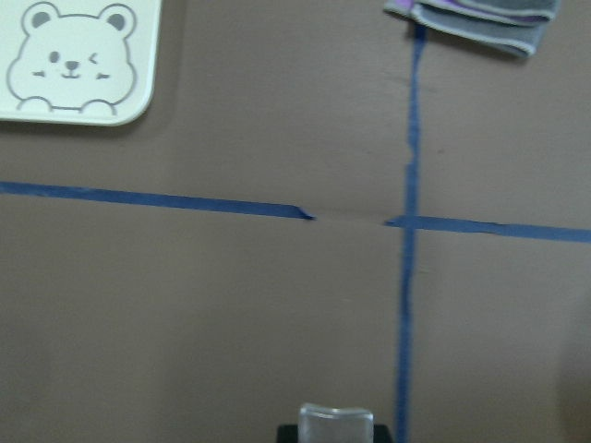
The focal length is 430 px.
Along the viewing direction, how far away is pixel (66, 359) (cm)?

About 33.4 cm.

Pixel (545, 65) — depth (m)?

Approximately 0.339 m.

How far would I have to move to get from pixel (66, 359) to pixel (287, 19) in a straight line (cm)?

I'd say 32.7 cm.

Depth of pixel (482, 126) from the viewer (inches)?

Roughly 13.2 in.

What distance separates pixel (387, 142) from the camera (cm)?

33.9 cm, roughly.

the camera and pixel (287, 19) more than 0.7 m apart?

no

